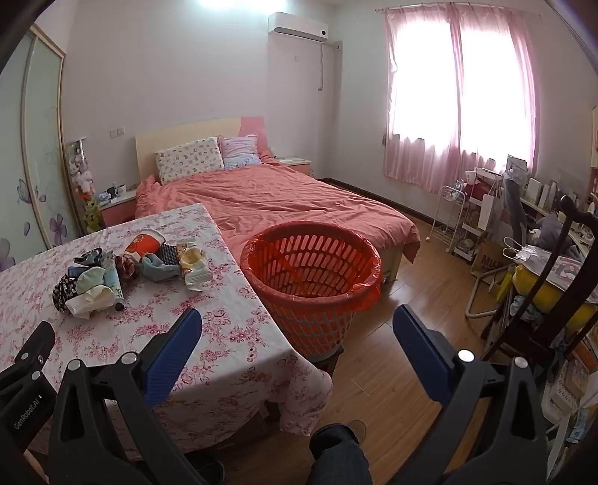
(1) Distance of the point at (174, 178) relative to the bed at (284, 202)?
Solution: 1.22 m
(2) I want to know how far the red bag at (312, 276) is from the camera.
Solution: 0.62 m
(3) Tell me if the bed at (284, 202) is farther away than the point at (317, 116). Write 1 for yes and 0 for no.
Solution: 0
